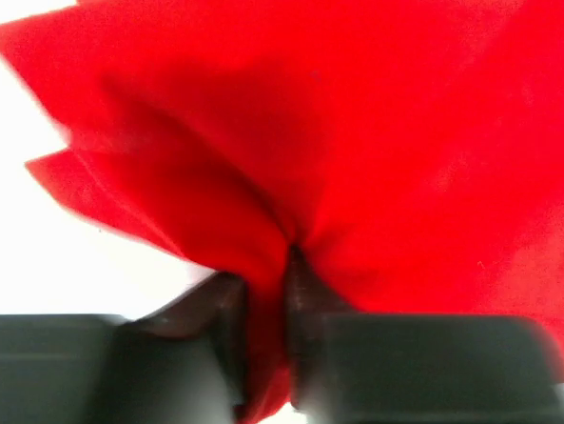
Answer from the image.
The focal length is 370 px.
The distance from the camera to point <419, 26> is 11.3 centimetres.
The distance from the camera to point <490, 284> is 15.7 centimetres.
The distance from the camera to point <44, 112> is 11.6 centimetres.
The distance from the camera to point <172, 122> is 12.1 centimetres.
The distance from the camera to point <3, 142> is 12.1 centimetres.
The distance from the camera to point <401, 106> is 12.3 centimetres.
